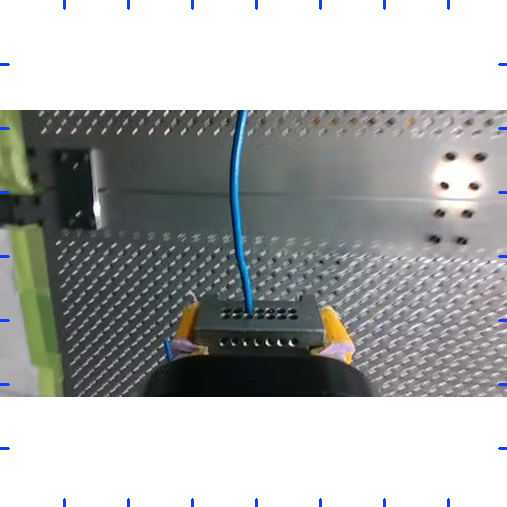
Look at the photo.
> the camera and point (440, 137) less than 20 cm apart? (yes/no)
No.
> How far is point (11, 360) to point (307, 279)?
47.3 cm.
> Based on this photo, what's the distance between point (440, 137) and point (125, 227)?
38.6 cm.
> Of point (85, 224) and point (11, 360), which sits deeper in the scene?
Point (11, 360).
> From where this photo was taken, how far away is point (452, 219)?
40.9 cm.
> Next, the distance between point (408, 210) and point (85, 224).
39.9 cm.
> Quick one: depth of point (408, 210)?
41.3 cm.
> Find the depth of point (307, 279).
45.3 cm.
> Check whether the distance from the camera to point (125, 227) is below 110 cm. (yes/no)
Yes.
